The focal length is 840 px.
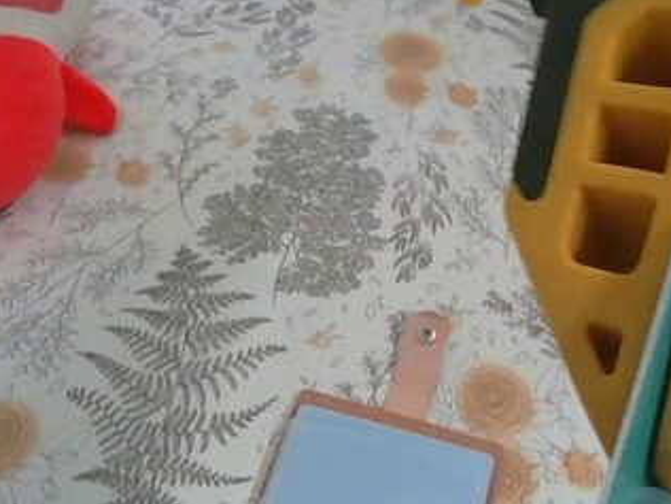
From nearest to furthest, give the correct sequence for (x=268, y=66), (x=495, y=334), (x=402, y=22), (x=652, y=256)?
1. (x=652, y=256)
2. (x=495, y=334)
3. (x=268, y=66)
4. (x=402, y=22)

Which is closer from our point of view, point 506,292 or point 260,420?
point 260,420

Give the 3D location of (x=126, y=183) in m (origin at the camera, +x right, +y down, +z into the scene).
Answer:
(-0.120, -0.039, 0.507)

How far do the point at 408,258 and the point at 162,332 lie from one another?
139 mm

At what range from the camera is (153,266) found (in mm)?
468

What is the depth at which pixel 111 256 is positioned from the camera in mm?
473

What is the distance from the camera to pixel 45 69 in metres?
0.489

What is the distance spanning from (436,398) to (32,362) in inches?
7.84

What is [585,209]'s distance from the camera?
10.8 centimetres

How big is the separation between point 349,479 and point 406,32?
357 mm

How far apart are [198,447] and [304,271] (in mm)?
116

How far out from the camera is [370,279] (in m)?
0.466

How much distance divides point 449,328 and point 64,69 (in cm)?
27.8

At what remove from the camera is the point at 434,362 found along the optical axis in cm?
42.5

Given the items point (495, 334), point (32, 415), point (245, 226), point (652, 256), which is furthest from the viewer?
point (245, 226)

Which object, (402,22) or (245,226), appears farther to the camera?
(402,22)

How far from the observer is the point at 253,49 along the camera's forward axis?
59.2cm

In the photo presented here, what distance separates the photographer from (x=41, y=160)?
0.486 meters

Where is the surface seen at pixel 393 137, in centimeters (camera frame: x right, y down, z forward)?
(3.9, -7.4, 53.9)

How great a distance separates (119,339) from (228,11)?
0.283 m

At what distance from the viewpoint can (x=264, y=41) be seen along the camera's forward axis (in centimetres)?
59.7

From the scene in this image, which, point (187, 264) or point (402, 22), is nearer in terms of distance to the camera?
point (187, 264)

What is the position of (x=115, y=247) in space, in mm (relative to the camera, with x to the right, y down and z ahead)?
(-119, -2, 476)
